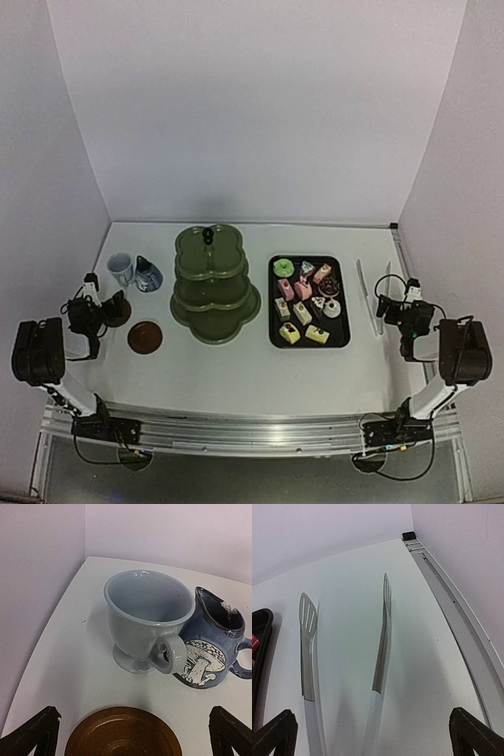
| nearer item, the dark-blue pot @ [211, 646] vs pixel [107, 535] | The dark-blue pot @ [211, 646]. |
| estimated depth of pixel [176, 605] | 185 mm. |
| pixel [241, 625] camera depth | 162 mm. |
